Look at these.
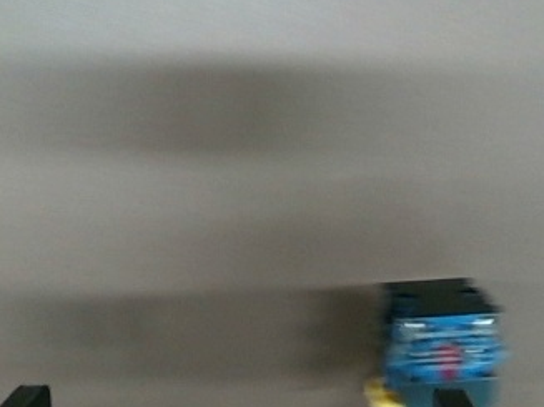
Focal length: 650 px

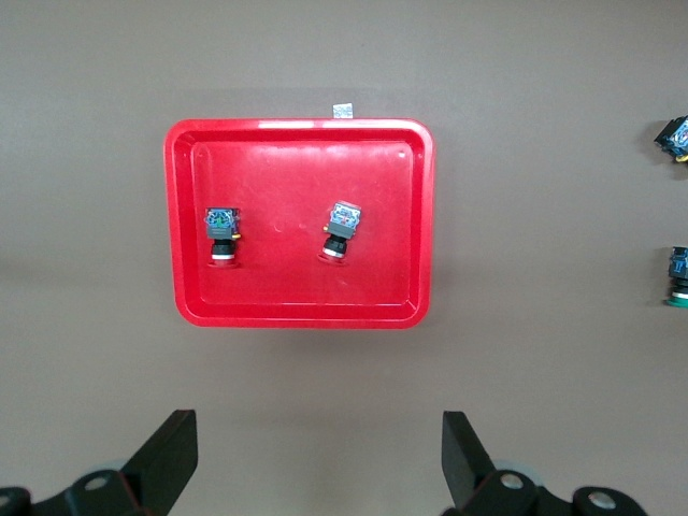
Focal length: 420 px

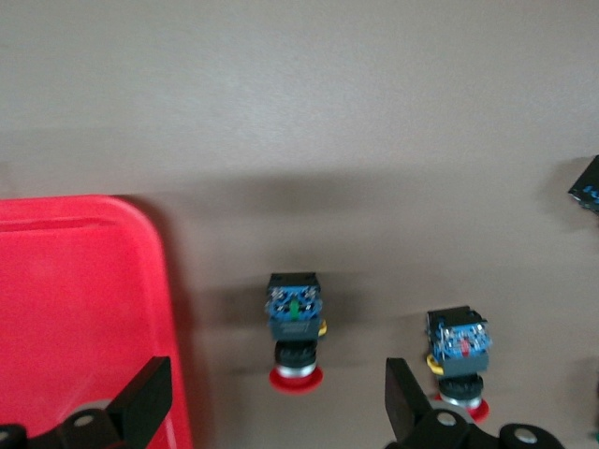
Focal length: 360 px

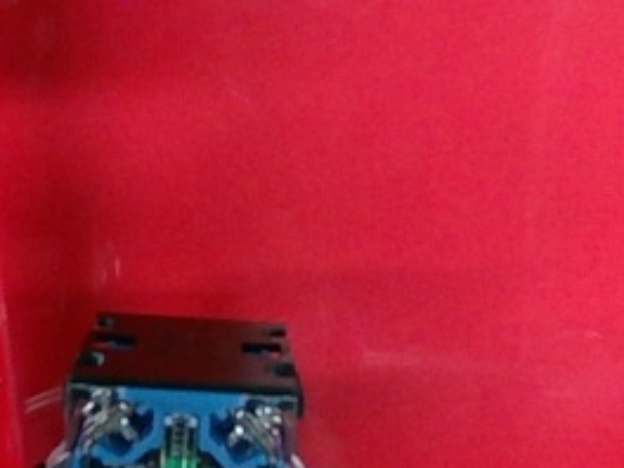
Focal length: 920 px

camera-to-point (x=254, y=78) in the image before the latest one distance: 23 cm
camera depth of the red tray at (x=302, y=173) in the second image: 53 cm
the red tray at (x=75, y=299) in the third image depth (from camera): 25 cm
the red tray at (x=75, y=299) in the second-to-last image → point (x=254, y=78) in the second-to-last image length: 20 cm
